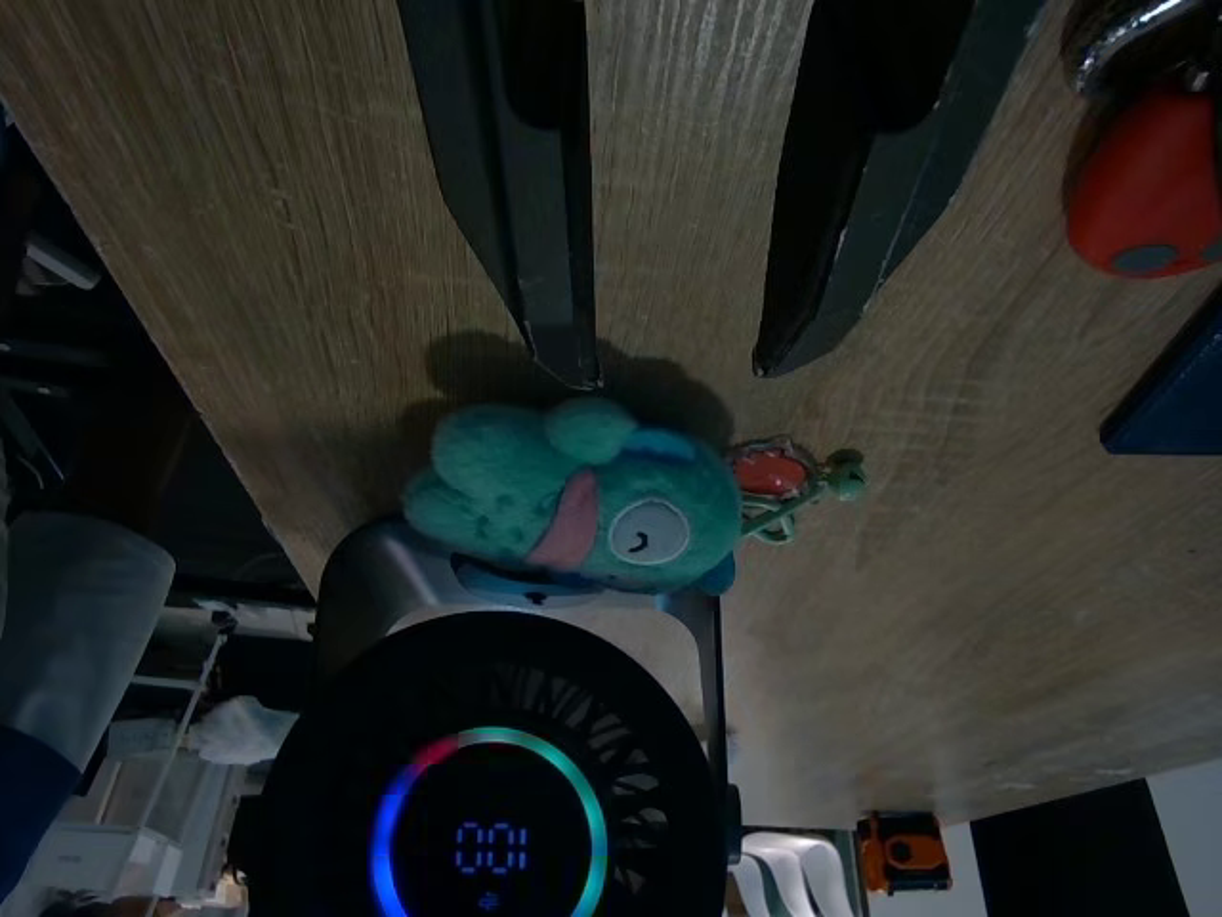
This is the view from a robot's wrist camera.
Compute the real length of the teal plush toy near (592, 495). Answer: approximately 0.093m
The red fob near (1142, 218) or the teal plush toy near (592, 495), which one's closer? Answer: the red fob
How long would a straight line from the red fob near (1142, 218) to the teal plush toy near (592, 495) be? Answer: approximately 0.142m
